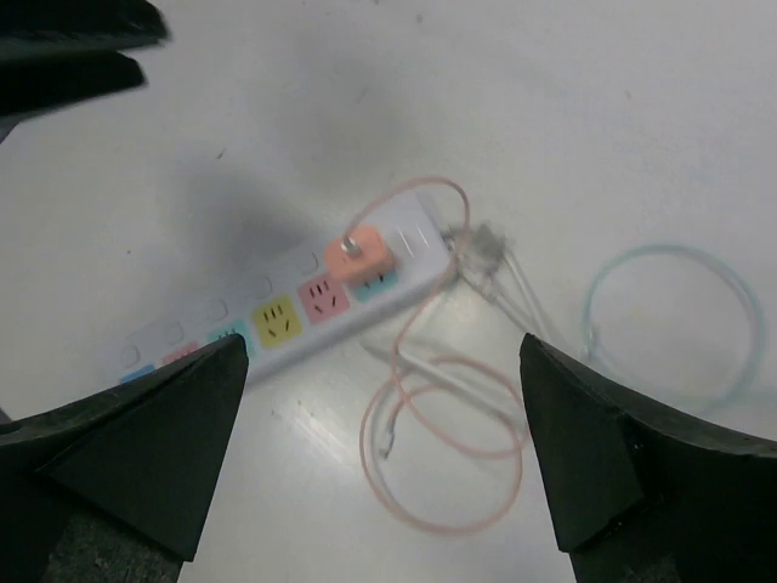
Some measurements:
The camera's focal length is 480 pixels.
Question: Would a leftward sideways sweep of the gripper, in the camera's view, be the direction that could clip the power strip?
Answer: Yes.

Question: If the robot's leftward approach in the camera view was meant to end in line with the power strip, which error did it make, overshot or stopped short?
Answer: Stopped short.

